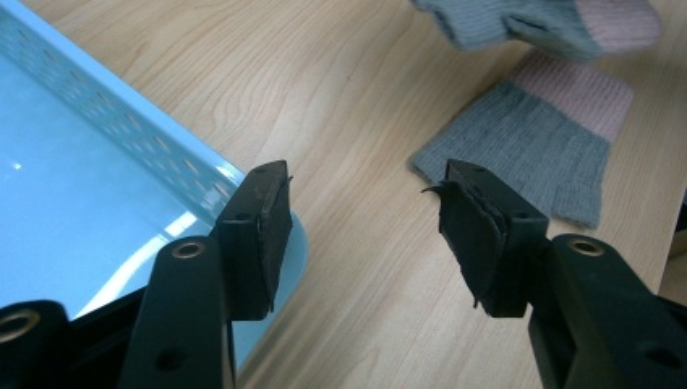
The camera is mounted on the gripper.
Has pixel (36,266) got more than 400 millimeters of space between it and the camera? nope
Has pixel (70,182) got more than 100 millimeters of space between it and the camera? yep
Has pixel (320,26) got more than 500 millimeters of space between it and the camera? nope
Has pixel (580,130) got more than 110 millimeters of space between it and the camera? yep
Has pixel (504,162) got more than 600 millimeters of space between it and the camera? nope
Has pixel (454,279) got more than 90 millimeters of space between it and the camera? yep
